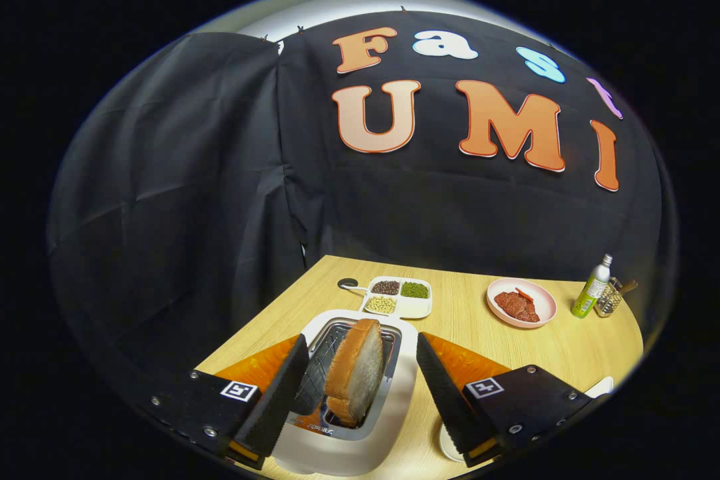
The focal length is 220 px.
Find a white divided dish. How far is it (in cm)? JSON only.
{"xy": [411, 307], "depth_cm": 46.3}
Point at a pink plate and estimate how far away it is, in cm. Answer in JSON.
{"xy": [506, 284], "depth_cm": 51.5}
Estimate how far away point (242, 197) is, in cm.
67.7
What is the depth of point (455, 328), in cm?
41.2
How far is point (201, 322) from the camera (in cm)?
60.9
